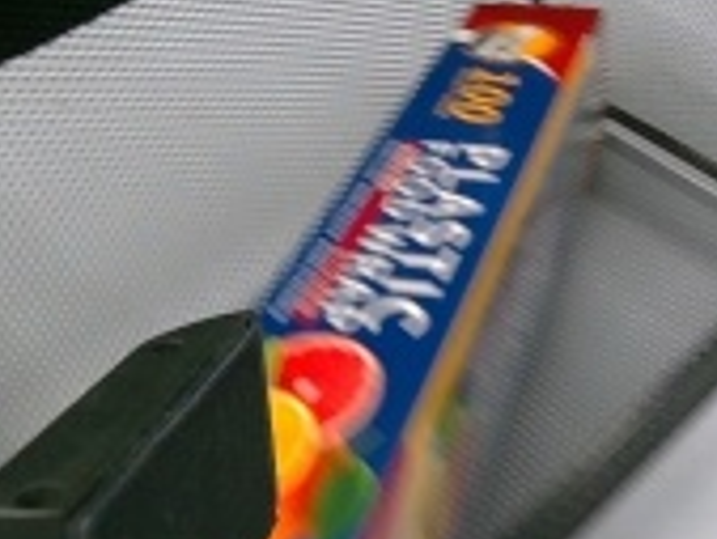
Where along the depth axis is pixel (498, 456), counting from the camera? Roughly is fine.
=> about 12 inches
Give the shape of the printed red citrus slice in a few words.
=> round
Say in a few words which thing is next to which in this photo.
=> blue box next to the black gripper finger
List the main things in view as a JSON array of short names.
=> ["blue plastic wrap box", "dark gripper finger", "grey mesh surface", "metal-framed mesh panel"]
